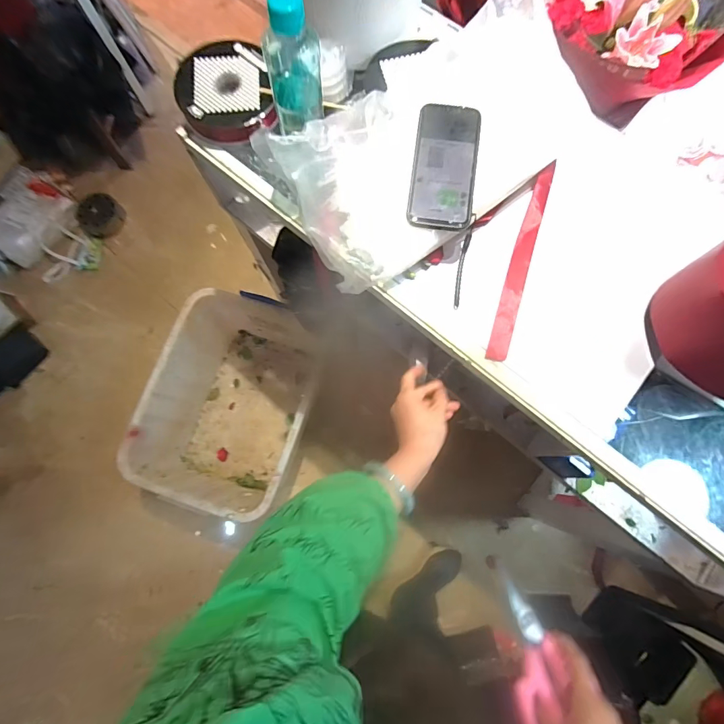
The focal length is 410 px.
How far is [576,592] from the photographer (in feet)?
3.938

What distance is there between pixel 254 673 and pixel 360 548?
0.157m

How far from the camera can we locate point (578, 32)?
0.701m

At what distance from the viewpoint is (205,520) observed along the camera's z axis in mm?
1313

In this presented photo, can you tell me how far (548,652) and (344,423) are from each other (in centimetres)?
87.8

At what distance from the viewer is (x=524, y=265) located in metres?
0.527

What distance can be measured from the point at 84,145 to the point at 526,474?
191.0cm

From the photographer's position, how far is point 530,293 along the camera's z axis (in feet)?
2.084

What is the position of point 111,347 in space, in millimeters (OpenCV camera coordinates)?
(-823, -48, 1344)

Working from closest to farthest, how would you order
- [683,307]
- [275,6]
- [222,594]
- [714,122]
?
[222,594], [275,6], [683,307], [714,122]

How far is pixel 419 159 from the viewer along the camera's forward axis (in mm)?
499

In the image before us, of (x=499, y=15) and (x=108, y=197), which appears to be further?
(x=108, y=197)

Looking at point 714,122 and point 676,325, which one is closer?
point 676,325

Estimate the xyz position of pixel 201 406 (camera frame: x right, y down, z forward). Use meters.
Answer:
(-0.495, 0.136, 1.260)

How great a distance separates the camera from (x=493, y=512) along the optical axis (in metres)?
1.232

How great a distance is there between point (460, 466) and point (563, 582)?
441 mm

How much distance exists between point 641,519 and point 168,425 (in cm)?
107.6

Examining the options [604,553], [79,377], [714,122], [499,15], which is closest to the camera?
[499,15]

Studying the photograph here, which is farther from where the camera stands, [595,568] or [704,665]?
[595,568]

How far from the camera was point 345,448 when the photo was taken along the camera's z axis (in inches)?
50.19

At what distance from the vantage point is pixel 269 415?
1274 millimetres

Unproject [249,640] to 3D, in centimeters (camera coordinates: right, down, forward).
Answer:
(-7.1, 17.6, 25.9)

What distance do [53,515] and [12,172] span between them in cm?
116.2
